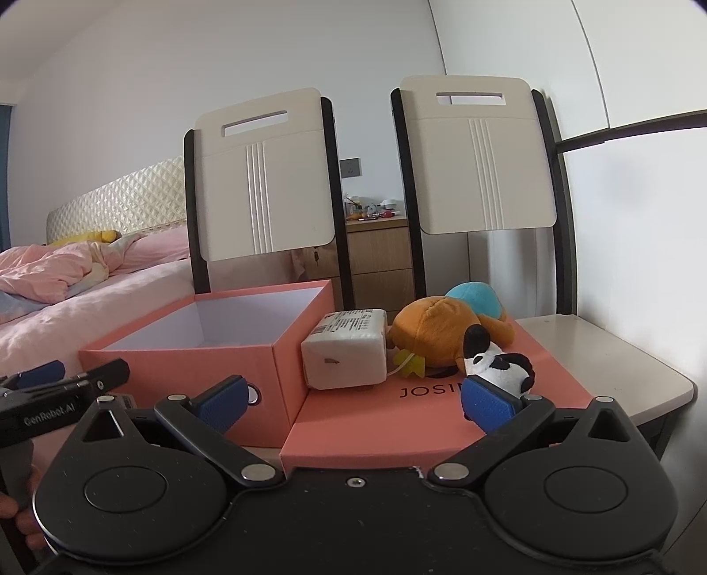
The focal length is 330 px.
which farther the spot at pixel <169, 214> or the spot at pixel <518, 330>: The spot at pixel <169, 214>.
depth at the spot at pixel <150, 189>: 52.6 inches.
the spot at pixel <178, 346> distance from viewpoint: 21.5 inches.
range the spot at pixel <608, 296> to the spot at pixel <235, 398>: 23.6 inches.
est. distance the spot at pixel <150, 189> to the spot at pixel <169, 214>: 7.8 inches.
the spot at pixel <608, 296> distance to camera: 18.2 inches.
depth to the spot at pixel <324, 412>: 12.5 inches.
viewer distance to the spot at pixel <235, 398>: 4.6 inches.
